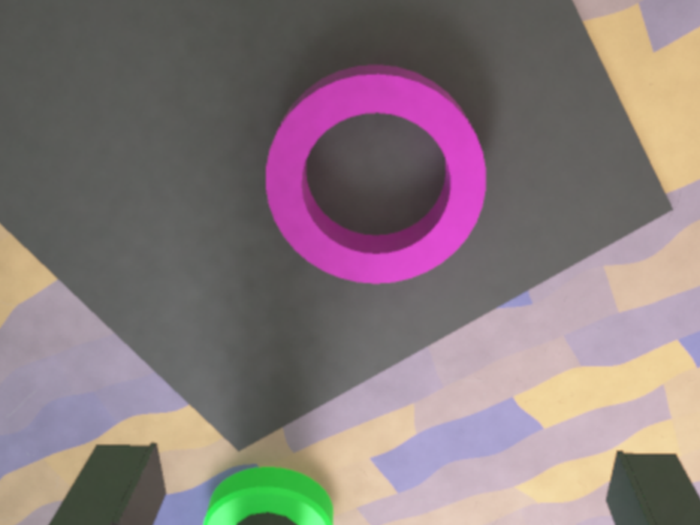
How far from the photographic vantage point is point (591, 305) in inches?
15.44

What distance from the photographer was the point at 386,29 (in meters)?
0.323

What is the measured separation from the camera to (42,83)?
34.1cm

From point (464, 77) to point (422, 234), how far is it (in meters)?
0.083

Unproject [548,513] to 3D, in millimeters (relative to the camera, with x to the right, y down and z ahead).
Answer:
(147, 186, 473)

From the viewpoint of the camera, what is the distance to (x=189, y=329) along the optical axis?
1.330 feet

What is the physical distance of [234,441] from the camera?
0.445 m

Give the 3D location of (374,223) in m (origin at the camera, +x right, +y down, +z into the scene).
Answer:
(0.014, -0.022, 0.370)

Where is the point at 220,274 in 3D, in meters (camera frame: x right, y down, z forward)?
(-0.075, 0.007, 0.387)

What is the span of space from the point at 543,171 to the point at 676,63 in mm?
84

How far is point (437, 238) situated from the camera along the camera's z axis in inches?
13.65

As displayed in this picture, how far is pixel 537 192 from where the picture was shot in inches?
14.12

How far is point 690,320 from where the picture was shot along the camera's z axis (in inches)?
15.56

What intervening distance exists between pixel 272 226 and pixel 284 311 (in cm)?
5.6

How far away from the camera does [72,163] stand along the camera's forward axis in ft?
1.179

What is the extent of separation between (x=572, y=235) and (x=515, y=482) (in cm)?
19.5
